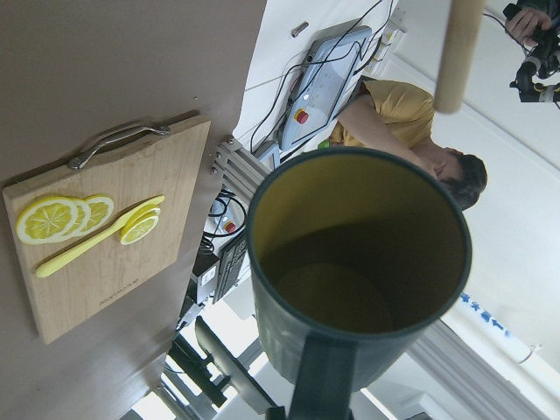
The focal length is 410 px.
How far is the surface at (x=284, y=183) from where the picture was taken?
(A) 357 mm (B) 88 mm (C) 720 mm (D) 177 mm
D
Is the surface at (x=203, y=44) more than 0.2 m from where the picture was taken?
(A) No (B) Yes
B
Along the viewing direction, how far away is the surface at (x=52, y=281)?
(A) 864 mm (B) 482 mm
B
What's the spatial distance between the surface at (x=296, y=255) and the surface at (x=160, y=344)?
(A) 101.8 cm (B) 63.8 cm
A
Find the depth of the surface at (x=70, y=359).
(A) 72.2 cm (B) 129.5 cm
A
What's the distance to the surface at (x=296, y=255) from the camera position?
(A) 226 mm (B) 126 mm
A
